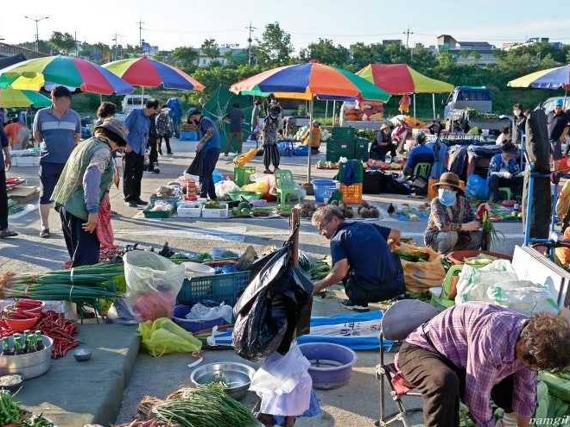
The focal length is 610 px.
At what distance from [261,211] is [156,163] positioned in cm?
636

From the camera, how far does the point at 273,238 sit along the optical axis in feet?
29.1

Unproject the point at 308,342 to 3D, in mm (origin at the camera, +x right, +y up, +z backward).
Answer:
(194, -1058, -4975)

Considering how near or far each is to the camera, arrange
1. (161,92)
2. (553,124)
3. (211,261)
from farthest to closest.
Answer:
(161,92)
(553,124)
(211,261)

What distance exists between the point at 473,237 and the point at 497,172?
17.0ft

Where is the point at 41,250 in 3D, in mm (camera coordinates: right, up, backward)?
(-3186, -485, -7915)

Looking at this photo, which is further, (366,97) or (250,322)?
(366,97)

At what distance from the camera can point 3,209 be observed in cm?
837

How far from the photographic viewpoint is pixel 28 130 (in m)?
19.6

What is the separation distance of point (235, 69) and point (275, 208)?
48.1 meters

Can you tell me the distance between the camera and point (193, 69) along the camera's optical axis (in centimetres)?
6408

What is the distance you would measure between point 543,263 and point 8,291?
4532mm

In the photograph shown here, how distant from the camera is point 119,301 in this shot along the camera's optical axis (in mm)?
5346

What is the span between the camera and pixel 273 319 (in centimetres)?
357

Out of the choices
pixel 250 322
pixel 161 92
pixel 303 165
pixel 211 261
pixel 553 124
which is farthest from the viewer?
pixel 161 92

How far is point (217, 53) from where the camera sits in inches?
3052

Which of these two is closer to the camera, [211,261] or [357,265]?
[357,265]

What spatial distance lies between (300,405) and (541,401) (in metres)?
1.54

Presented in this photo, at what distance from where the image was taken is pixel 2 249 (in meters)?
7.93

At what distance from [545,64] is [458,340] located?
2325 inches

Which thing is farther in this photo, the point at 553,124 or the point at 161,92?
the point at 161,92

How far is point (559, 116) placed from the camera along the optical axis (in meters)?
14.5

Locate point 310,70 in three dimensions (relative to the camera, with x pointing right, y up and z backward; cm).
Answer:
(47, 263, -1119)
